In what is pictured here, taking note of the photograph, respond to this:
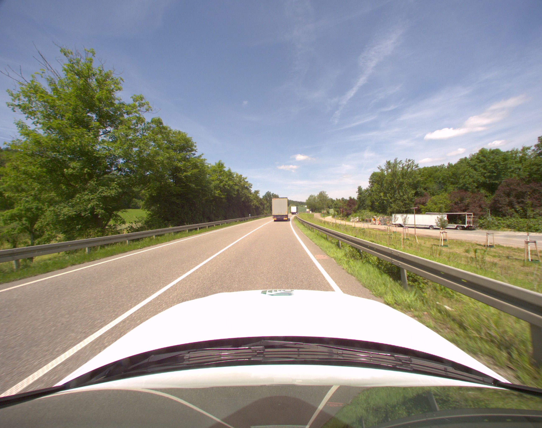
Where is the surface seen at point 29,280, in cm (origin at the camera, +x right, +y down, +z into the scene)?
(-600, 164, 495)

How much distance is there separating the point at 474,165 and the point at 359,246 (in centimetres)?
6392

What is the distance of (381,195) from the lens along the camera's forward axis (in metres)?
65.5

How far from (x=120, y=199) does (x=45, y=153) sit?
5.15m

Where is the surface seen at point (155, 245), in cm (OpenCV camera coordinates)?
(-610, 164, 1041)

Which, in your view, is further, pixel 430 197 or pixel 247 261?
pixel 430 197

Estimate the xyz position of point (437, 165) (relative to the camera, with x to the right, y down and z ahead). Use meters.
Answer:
(62.96, -17.86, 78.24)

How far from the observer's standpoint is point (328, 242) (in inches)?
341

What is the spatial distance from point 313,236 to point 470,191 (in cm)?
5575

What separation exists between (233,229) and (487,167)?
60934 millimetres

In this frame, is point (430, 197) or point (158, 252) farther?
point (430, 197)

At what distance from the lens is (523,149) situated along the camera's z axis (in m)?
51.1

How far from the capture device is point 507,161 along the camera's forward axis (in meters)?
43.8

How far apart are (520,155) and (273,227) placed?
226 feet

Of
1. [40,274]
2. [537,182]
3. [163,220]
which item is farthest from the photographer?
[537,182]

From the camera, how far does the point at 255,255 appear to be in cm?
734

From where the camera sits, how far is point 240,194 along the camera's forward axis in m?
42.9

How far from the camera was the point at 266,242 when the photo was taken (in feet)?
34.7

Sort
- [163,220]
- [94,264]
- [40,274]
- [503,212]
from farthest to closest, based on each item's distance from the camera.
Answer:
[503,212] > [163,220] > [94,264] > [40,274]

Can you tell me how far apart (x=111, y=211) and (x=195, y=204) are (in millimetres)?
10418

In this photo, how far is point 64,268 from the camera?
6.12 meters

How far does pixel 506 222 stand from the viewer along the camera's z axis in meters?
38.9

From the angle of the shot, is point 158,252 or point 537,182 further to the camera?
point 537,182
